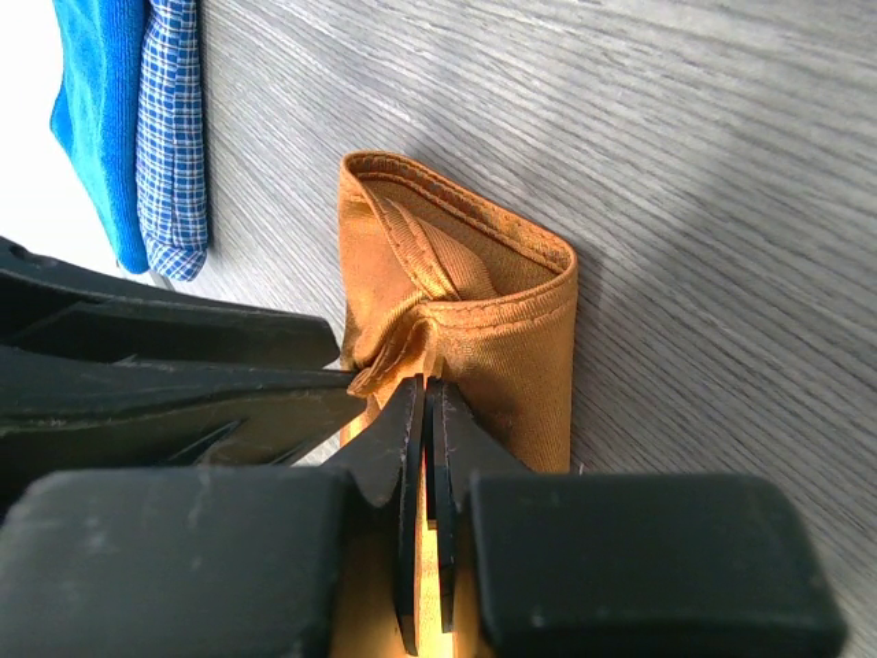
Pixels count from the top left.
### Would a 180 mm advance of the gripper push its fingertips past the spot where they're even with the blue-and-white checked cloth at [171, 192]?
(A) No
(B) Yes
B

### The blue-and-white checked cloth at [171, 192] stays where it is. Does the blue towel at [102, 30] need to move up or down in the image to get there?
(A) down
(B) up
A

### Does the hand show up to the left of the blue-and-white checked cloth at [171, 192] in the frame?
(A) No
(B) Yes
A

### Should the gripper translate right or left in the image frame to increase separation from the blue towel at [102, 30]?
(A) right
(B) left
A

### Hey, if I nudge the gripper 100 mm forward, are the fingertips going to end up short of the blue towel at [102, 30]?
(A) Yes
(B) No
A

